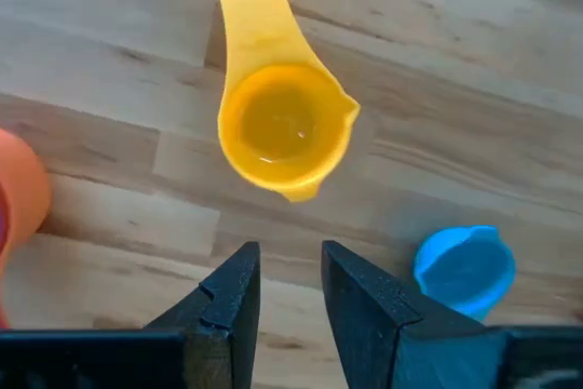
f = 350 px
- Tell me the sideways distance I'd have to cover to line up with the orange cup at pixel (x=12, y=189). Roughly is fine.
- 140 mm left
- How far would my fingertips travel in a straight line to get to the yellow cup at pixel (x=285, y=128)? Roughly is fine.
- 133 mm
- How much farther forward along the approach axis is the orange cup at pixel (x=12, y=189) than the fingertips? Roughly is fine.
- 72 mm
